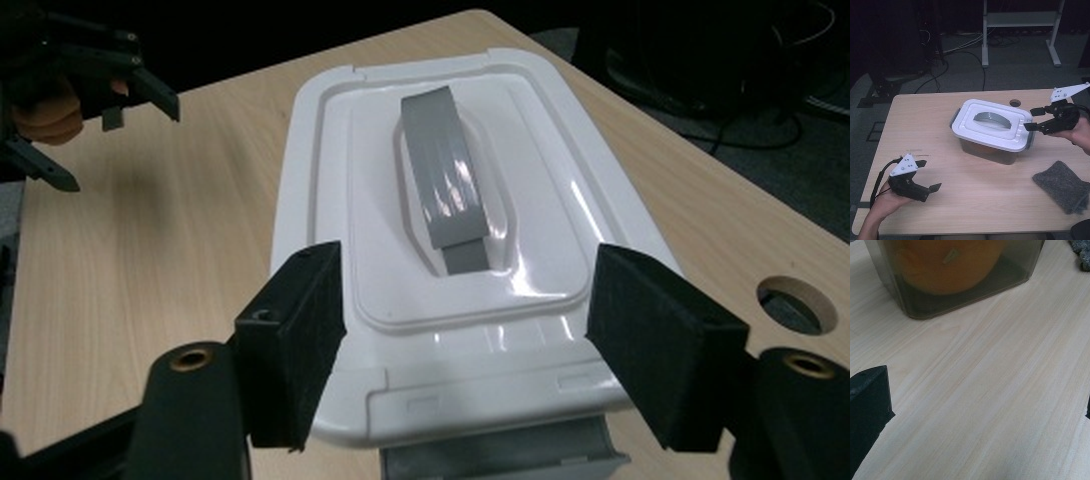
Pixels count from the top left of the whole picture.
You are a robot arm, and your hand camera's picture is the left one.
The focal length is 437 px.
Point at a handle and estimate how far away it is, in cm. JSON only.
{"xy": [448, 180], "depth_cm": 18.3}
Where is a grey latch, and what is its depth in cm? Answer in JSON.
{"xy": [506, 461], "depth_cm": 15.8}
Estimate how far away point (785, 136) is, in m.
1.494
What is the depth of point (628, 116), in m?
0.462
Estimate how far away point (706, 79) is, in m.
1.466
